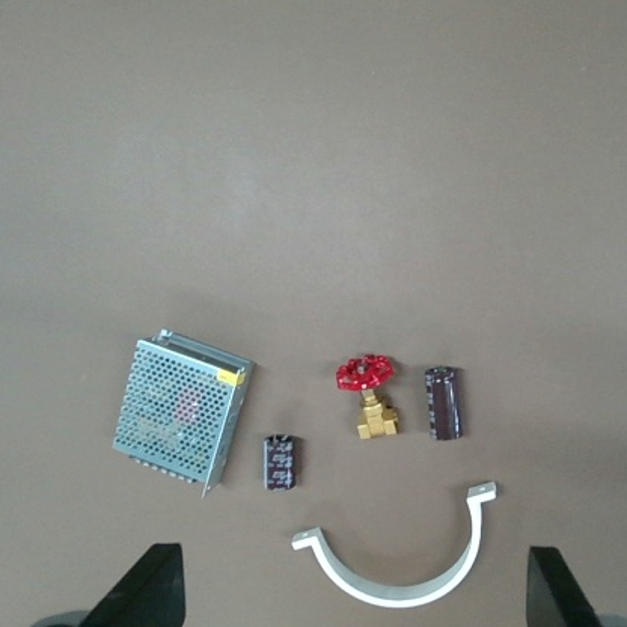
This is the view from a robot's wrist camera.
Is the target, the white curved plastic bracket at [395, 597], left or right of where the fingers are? right
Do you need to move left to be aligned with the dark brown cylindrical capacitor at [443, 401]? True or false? False
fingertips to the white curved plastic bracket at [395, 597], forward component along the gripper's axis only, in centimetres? 37.3
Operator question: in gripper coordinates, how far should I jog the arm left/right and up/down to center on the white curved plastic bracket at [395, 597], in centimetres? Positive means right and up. (1.3, -19.9)
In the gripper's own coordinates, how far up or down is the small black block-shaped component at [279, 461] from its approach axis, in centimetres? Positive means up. -6.6
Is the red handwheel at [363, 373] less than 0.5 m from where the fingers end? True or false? True
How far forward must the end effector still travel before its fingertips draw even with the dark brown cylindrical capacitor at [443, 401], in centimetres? 34.7
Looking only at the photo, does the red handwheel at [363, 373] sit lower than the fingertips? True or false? False
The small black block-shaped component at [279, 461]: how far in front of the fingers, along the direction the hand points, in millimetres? 368
